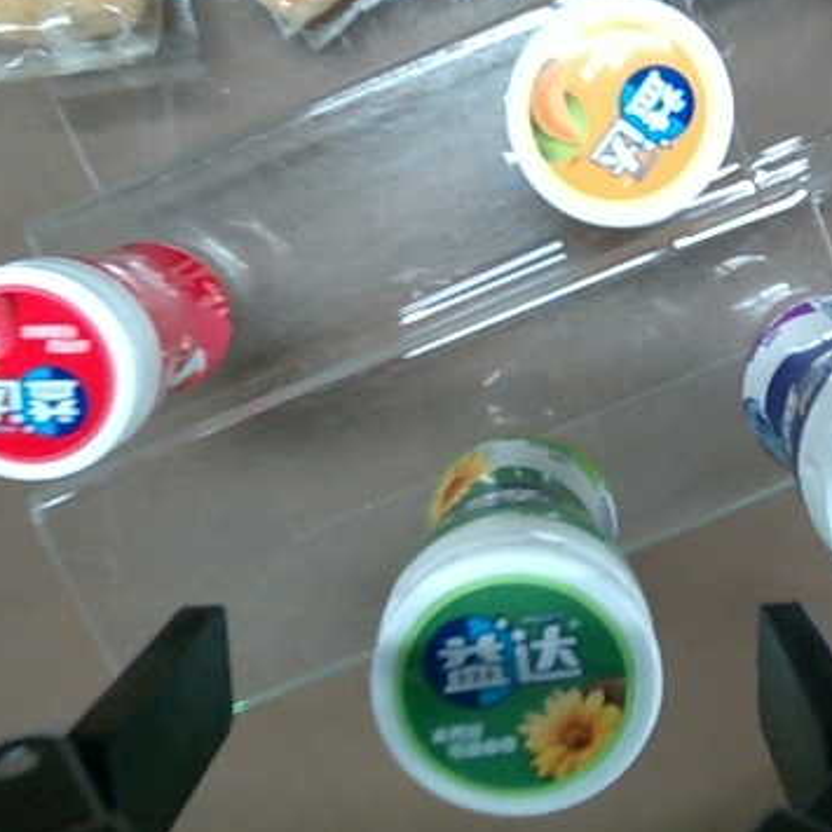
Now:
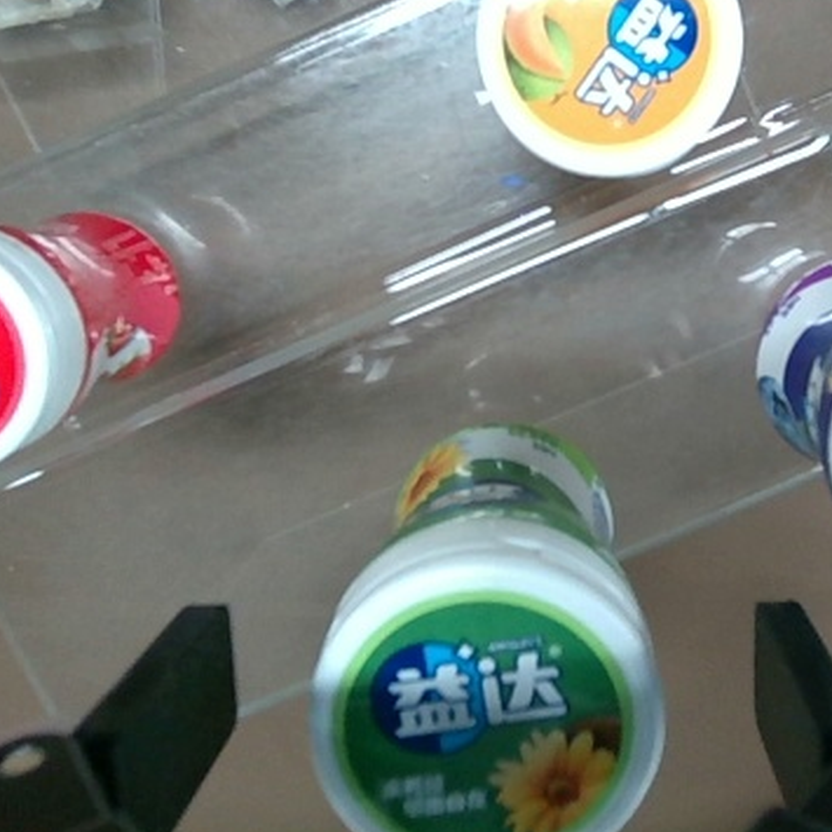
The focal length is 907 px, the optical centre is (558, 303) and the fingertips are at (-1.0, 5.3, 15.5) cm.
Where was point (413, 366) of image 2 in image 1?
[443, 384]
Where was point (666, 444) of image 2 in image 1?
[663, 454]
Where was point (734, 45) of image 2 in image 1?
[726, 115]
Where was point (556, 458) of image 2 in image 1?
[569, 466]
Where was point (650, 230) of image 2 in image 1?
[652, 270]
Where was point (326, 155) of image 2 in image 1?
[363, 193]
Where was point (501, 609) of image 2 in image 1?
[530, 590]
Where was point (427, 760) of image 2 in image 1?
[469, 712]
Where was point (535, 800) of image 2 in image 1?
[556, 745]
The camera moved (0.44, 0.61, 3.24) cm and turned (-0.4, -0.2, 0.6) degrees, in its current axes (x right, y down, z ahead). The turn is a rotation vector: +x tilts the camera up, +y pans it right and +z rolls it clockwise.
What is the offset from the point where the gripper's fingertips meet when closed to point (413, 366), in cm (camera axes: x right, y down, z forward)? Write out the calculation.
Same point in image 1: (443, 384)
Lens distortion: small
With the camera's turn undone = (443, 384) rotated by (0.4, 0.2, -0.6) degrees = (447, 379)
Shift in x = 447 - 413 = 34 px
Pixels from centre = 447 - 558 = -111 px
Depth = (focal length * move right - pixels from centre * move ahead) / shift = (907 * 0.44 - (-111) * 3.24) / 34 = (399.08 - (-359.64)) / 34 = 758.72 / 34 = 22.3 cm
Right of the camera = (x - centre x) * depth / focal length = (413 - 558) * 22.3 / 907 = -3.6 cm
Down from the camera = (y - centre y) * depth / focal length = (366 - 303) * 22.3 / 907 = 1.5 cm
Offset = (right, down, depth) - fingertips = (-3.6, 1.5, 22.3) - (-1.0, 5.3, 15.5) = (-2.6, -3.8, 6.8) cm
Would closing now pinch that exact spot? no
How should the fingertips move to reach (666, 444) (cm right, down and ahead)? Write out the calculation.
Same point in image 1: (663, 454)
Lens distortion: small
With the camera's turn undone = (663, 454) rotated by (0.4, 0.2, -0.6) degrees = (668, 446)
Shift in x = 668 - 666 = 2 px, too small to triangulate
Estimated depth: about 22.3 cm
Right of the camera = (x - centre x) * depth / focal length = (666 - 558) * 22.3 / 907 = 2.7 cm
Down from the camera = (y - centre y) * depth / focal length = (444 - 303) * 22.3 / 907 = 3.5 cm
Offset = (right, down, depth) - fingertips = (2.7, 3.5, 22.3) - (-1.0, 5.3, 15.5) = (3.7, -1.8, 6.8) cm
Would closing now pinch that exact spot? no
